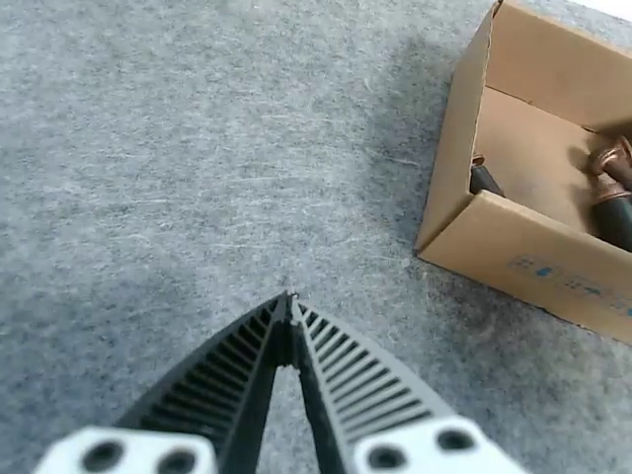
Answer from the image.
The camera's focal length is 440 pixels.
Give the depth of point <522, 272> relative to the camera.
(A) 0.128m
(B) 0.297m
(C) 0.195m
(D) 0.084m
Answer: (C)
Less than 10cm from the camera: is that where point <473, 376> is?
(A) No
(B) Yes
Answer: (A)
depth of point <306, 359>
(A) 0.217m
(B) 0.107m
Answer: (B)
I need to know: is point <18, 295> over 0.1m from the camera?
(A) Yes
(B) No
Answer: (A)
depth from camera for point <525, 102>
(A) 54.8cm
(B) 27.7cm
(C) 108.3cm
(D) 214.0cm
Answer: (B)
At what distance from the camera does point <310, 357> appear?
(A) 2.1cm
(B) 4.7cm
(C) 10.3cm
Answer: (C)
